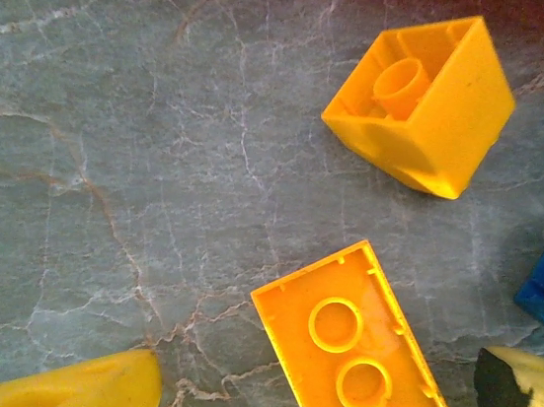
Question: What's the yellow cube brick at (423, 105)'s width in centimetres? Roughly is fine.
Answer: 4 centimetres

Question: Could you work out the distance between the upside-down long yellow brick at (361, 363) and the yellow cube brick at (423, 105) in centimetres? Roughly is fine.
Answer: 6 centimetres

